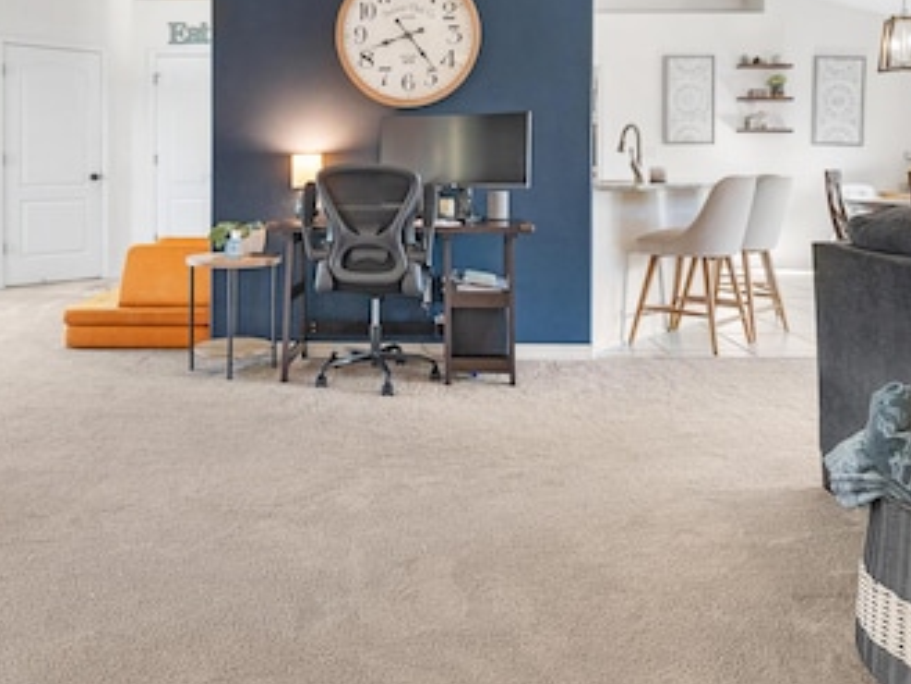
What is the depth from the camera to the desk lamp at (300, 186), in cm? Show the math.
Edge pixels: (304, 152), (304, 220)
True span across the line of sight ≈ 33.8 cm
Span in pixels = 220 - 152 = 68 px
Focal length ≈ 910 px
Distance = focal length · true span / span in pixels = 910 · 33.8 / 68 = 452.3 cm
